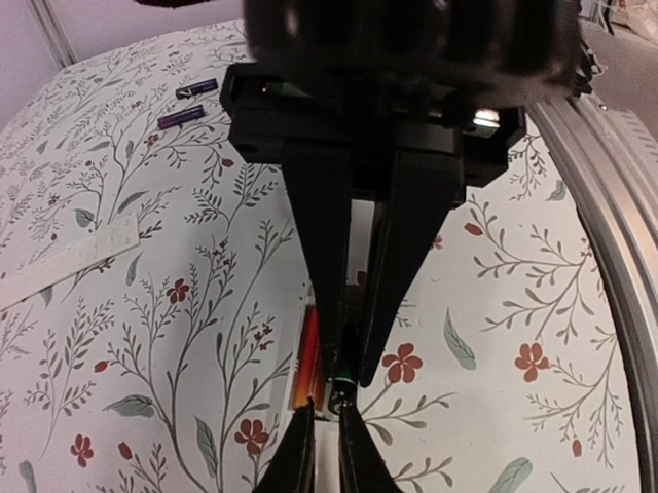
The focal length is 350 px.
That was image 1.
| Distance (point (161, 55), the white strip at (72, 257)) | 334 millimetres |
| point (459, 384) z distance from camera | 139 millimetres |
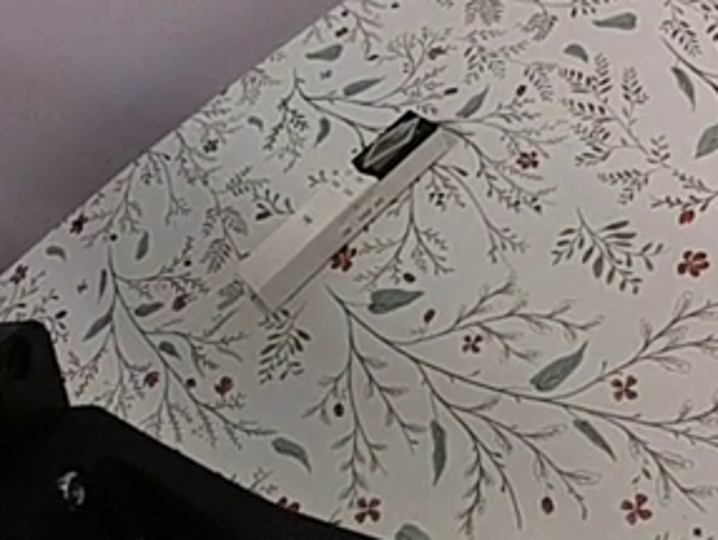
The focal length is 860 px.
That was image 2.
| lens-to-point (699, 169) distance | 456 millimetres |
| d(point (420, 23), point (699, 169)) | 260 millimetres |
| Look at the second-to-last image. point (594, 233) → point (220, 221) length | 235 millimetres |
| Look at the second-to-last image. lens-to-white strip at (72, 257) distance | 201 millimetres |
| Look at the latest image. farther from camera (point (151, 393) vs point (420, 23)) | Point (420, 23) |
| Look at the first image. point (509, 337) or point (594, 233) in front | Point (509, 337) |
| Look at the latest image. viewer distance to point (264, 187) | 587 millimetres |
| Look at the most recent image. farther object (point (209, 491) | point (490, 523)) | Point (490, 523) |
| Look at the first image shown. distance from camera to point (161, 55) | 398 millimetres |
